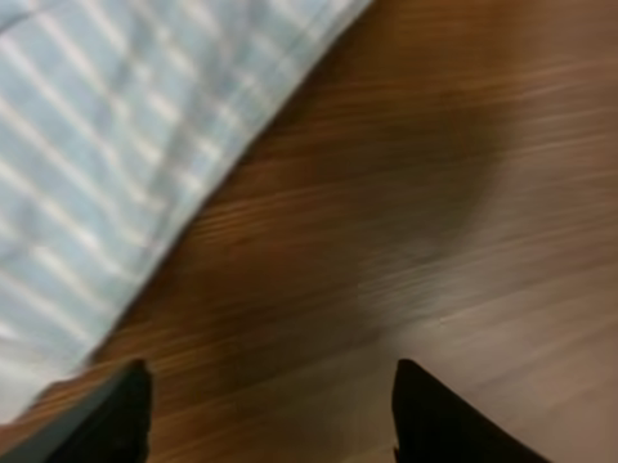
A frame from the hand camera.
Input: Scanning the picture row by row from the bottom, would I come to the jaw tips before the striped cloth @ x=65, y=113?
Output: yes
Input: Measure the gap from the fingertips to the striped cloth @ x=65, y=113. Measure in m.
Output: 0.076
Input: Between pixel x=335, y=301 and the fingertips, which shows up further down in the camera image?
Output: the fingertips
